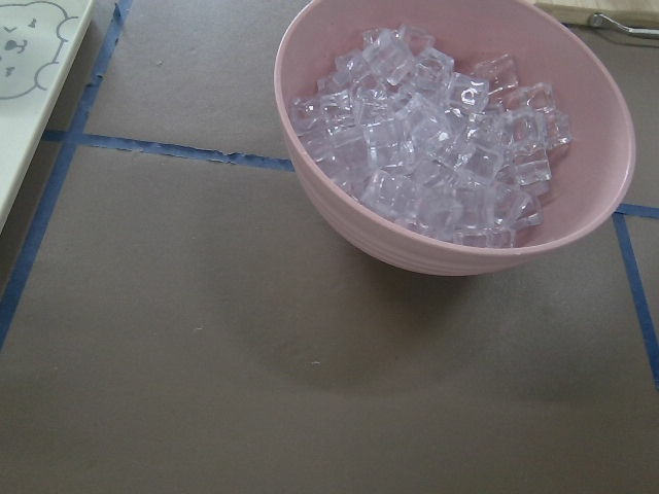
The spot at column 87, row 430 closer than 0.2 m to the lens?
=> nope
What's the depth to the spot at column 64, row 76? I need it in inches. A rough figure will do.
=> About 13 in from the camera.
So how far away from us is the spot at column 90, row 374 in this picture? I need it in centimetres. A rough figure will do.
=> About 26 cm.
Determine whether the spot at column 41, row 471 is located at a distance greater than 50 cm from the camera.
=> nope
